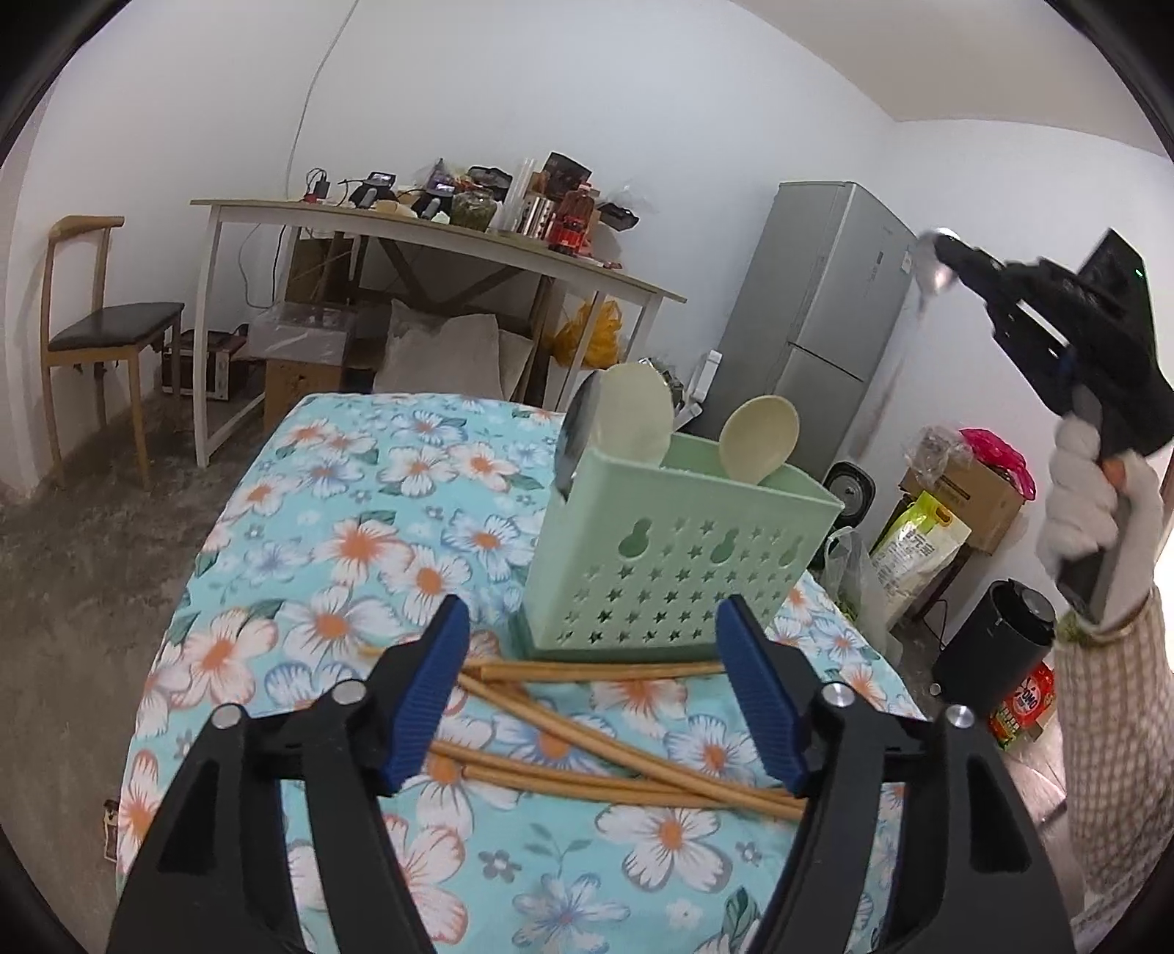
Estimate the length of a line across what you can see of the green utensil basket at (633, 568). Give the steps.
Physical span: about 14.6 cm
Opposite edges: (650, 659), (713, 442)
Span in pixels = sqrt((713 - 650)^2 + (659 - 442)^2) = 226 px
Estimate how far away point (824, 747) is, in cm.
6.2
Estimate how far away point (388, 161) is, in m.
1.556
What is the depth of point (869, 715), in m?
0.063
